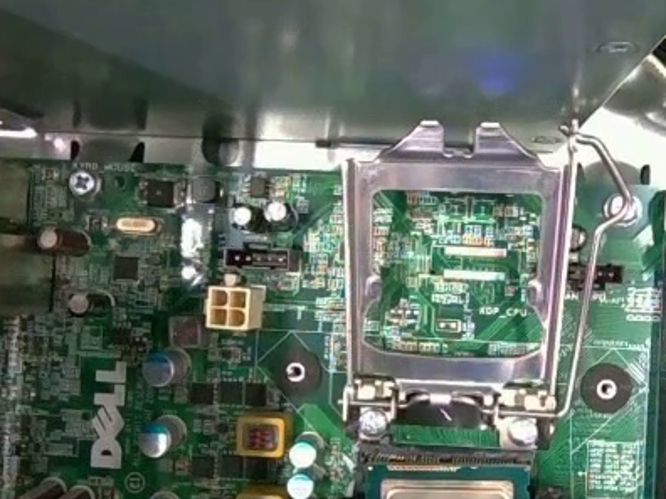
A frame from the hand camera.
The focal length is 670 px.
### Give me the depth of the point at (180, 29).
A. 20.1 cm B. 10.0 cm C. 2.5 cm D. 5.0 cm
B.

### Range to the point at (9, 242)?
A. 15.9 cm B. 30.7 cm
A.

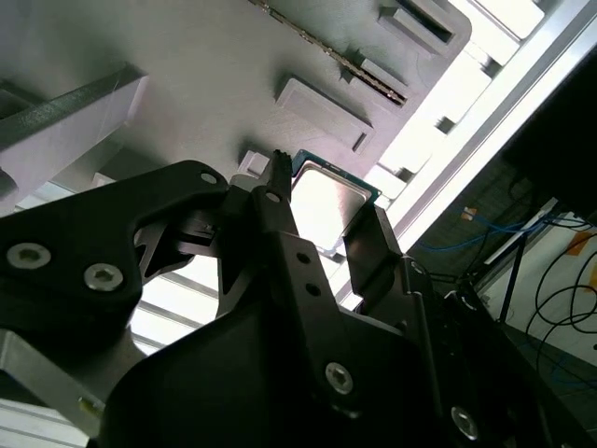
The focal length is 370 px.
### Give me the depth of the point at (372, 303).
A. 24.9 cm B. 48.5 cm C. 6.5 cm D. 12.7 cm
D.

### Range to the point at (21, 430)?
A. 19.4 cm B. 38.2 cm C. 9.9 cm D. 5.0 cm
B.

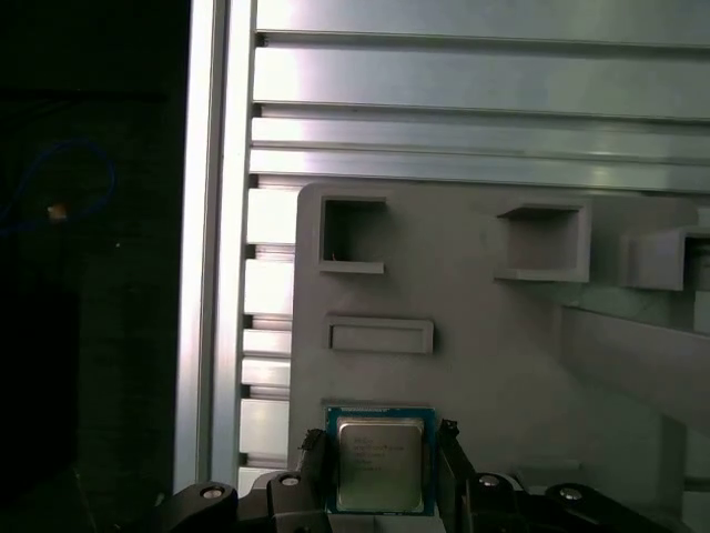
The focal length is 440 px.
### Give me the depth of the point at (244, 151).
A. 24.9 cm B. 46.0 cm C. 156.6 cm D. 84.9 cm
A.

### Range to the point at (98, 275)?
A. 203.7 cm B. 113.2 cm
B.

